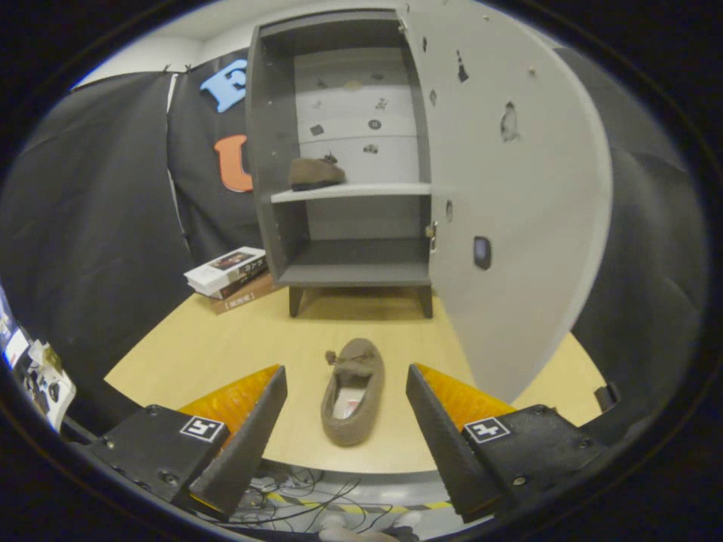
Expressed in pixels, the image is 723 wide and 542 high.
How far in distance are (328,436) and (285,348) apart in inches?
10.72

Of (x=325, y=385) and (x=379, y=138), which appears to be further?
(x=379, y=138)

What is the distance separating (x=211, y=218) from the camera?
92.4 centimetres

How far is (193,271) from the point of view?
0.635m

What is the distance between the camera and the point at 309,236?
0.759m

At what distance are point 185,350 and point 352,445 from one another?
47.3 cm

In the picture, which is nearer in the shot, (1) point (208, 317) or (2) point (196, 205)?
(1) point (208, 317)

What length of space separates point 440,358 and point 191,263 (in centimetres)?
118.2

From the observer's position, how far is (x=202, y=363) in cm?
41.9

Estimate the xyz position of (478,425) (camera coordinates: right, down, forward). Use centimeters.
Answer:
(4.7, 6.8, 6.6)

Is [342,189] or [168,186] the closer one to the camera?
[342,189]

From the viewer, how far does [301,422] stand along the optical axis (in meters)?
0.295

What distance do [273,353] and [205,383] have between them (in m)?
0.173

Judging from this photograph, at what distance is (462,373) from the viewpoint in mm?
391

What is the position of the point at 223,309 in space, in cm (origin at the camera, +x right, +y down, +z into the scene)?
(-40.8, 12.9, 62.8)

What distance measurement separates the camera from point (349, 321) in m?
0.609

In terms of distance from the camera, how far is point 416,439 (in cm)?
25.5
